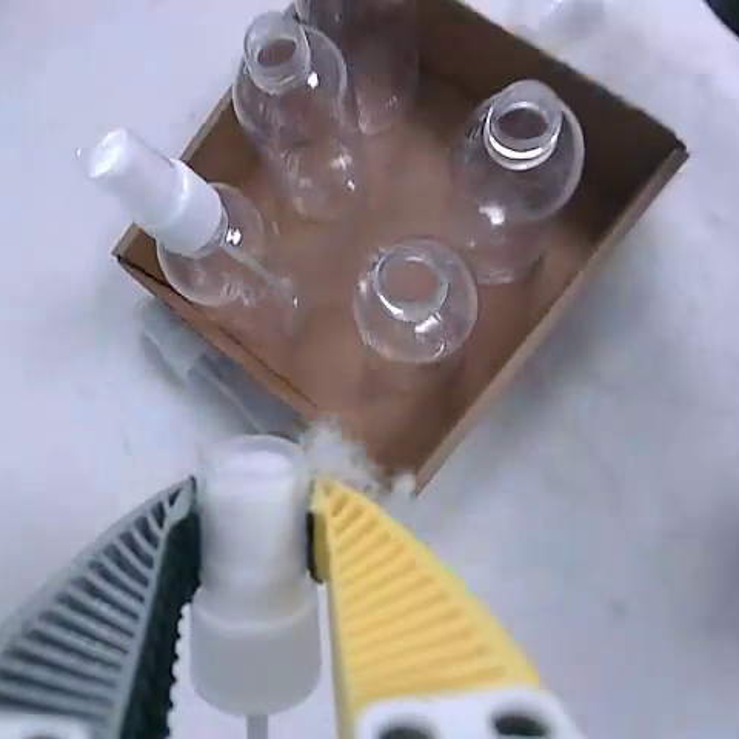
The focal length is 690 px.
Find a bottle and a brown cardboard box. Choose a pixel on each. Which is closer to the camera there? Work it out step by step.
Bottle: at (293, 147), depth ≈ 24.7 cm
Brown cardboard box: at (317, 373), depth ≈ 31.5 cm
Compare the depths: 24.7 < 31.5
Closer to the camera: bottle
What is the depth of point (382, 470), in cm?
30.2
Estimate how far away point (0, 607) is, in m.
0.321
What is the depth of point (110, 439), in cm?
32.2
